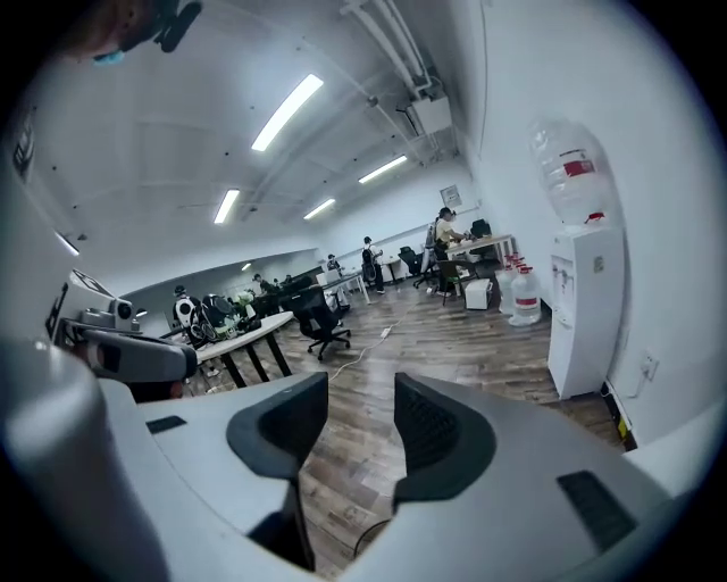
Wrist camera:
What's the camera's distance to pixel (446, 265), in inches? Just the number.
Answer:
84.3
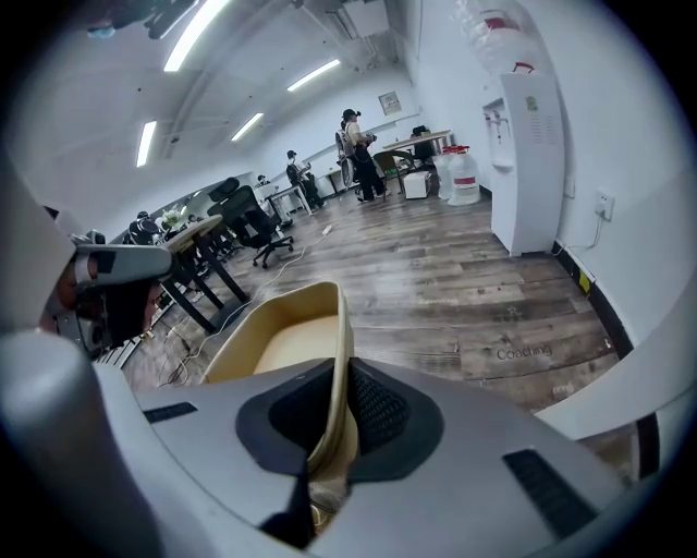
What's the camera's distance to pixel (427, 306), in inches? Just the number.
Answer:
26.3
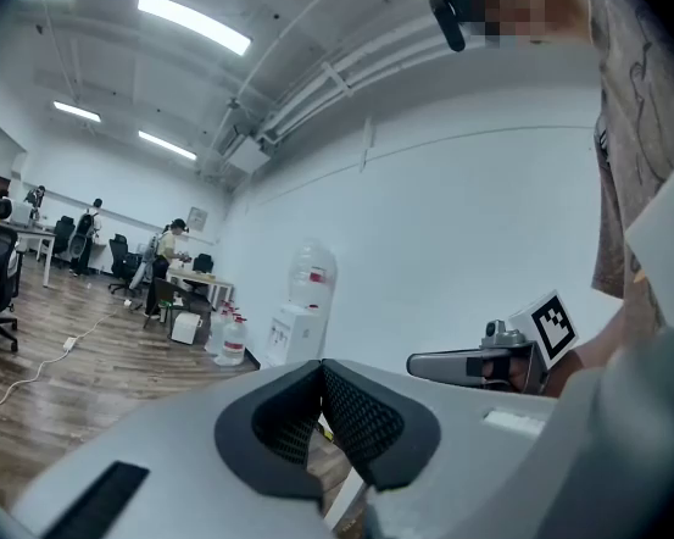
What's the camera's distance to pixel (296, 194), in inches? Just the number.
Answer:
83.0
